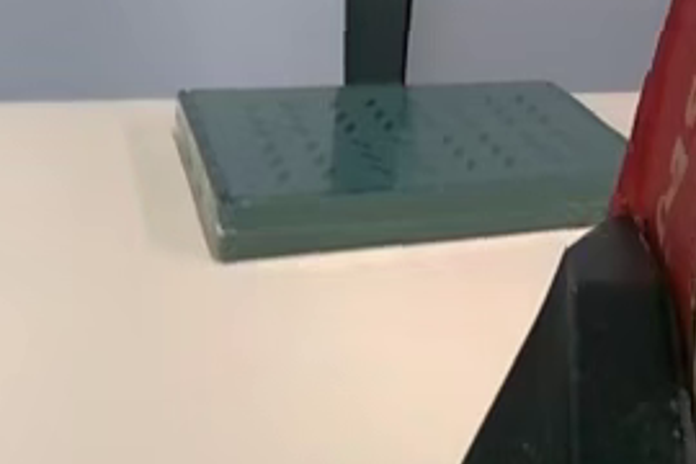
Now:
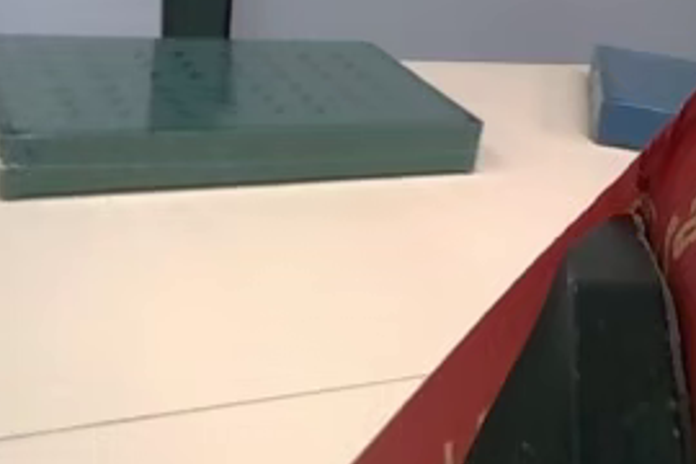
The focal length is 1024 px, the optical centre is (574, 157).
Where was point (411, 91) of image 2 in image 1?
[590, 133]
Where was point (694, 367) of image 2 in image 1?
on the gripper
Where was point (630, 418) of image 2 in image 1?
on the gripper
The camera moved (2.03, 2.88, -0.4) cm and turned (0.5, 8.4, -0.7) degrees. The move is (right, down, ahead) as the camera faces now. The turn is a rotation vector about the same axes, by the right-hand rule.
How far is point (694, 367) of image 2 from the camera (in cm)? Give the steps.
Same point in image 1: it moves with the camera, so can't triangulate
Depth ≈ 7.2 cm
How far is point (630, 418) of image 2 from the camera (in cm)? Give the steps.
Same point in image 1: it moves with the camera, so can't triangulate
Depth ≈ 6.6 cm
